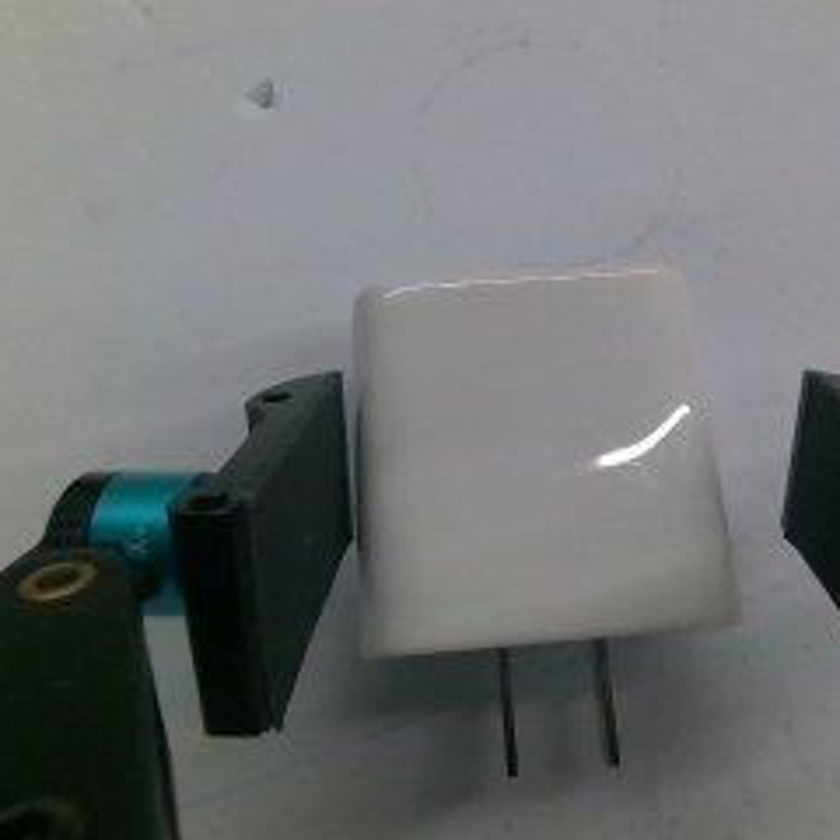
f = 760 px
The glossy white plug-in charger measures 4 cm across.
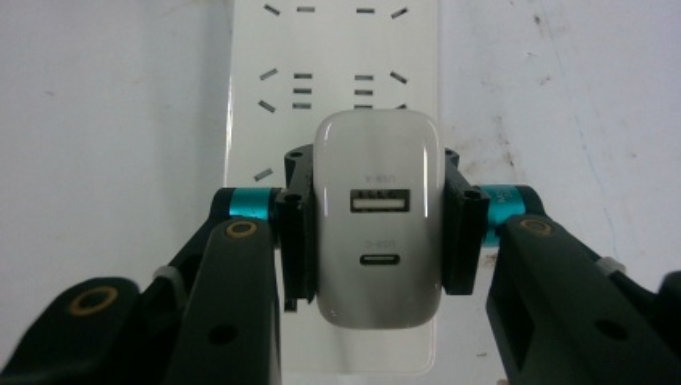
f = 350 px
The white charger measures 3 cm across.
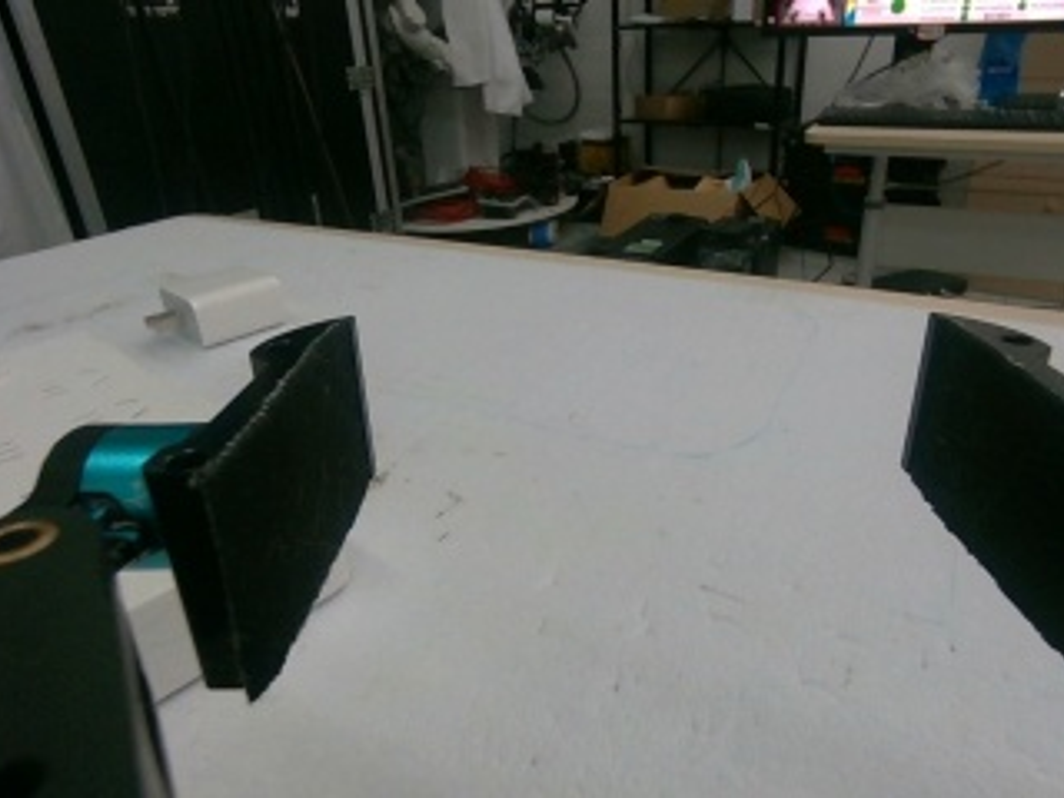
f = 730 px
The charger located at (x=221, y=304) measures 4 cm across.
